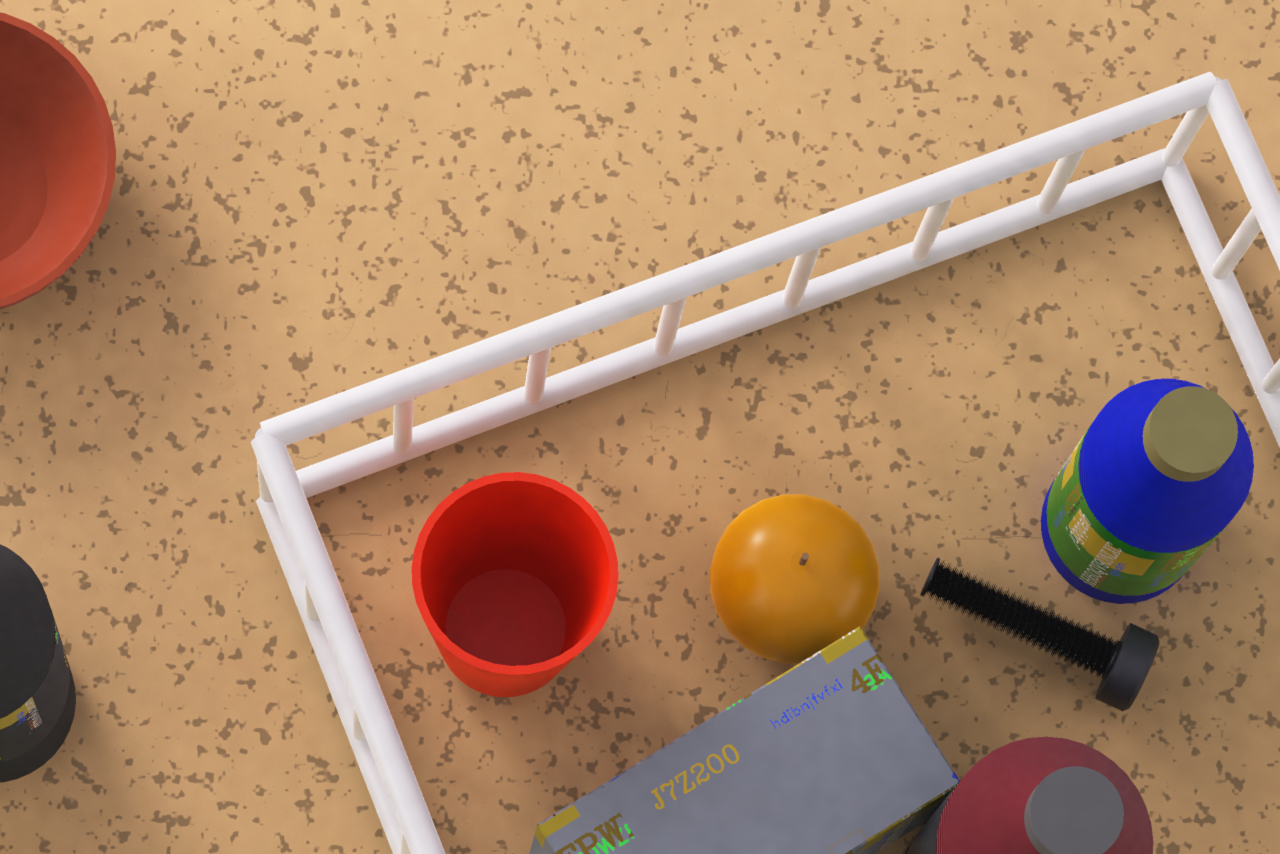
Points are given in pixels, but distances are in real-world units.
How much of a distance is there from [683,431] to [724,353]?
0.034 m

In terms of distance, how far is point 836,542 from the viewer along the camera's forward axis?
1.566m

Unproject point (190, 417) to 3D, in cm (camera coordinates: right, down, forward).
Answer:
(-16.4, -0.3, 161.6)

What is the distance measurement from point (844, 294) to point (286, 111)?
21.8 centimetres

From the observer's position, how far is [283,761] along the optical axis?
1588 mm

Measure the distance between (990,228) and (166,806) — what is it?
37.0 cm

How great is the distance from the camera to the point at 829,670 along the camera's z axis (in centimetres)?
153.4

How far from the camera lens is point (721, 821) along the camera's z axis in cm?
151.8

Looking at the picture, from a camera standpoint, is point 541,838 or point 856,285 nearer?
point 541,838

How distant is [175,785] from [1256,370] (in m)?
0.424

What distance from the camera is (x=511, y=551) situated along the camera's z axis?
5.207 ft

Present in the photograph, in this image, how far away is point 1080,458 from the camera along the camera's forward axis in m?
1.540

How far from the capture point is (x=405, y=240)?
1638 mm

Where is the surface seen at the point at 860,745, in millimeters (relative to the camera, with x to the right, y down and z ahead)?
(76, 110, 1528)

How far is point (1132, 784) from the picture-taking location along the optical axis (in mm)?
1467

